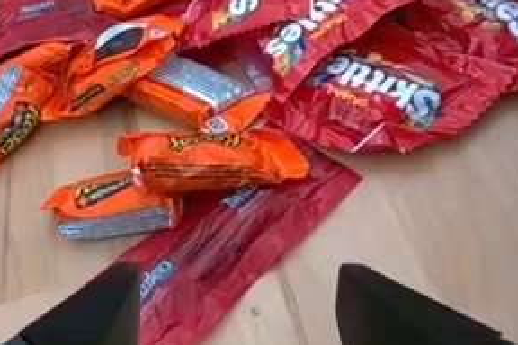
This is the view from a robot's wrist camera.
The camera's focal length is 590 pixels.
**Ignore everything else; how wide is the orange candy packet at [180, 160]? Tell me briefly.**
About 0.9 inches, judging by the image.

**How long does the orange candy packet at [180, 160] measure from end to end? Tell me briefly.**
Approximately 2.8 inches.

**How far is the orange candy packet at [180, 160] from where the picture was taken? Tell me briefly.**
Roughly 9.0 inches from the viewpoint.

